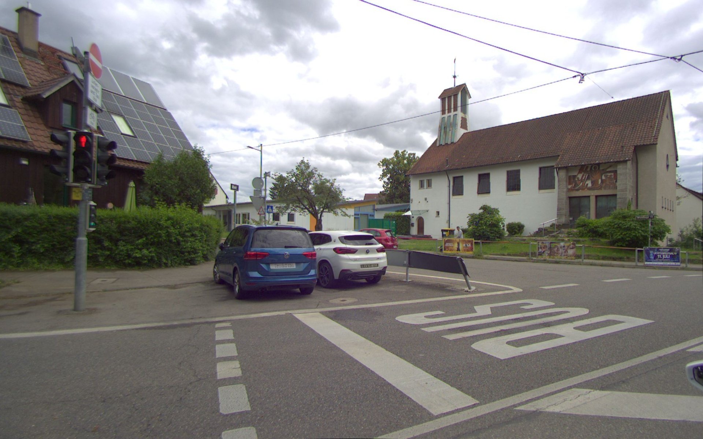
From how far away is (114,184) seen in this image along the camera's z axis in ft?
49.4

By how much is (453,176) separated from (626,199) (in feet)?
57.9

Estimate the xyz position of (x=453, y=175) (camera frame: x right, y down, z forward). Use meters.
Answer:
(11.81, -5.39, 43.08)

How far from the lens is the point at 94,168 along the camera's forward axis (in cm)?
635

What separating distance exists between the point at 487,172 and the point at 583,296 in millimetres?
34022

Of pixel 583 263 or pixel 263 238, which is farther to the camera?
pixel 583 263

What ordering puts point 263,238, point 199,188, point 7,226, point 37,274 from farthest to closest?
1. point 199,188
2. point 7,226
3. point 37,274
4. point 263,238

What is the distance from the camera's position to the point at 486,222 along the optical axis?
25.6m

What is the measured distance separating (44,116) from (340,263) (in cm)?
1269

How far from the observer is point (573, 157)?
105 feet

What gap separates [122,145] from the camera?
1548cm

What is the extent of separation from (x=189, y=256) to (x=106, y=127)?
7.18 meters

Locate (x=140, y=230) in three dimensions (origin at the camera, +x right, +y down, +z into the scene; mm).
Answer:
(-7123, 269, 12027)

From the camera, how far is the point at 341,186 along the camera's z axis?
3434 cm

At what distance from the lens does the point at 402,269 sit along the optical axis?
12939mm

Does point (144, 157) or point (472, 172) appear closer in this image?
point (144, 157)

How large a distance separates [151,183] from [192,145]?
2.33 m

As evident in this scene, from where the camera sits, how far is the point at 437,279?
10440 millimetres

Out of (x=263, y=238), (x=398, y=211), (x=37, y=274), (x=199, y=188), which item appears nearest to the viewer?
(x=263, y=238)

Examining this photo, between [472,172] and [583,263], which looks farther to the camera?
[472,172]

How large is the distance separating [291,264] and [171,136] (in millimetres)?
14516

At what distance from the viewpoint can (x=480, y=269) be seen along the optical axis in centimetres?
1307

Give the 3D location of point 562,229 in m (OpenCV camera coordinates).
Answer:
(14.90, 0.51, 25.75)
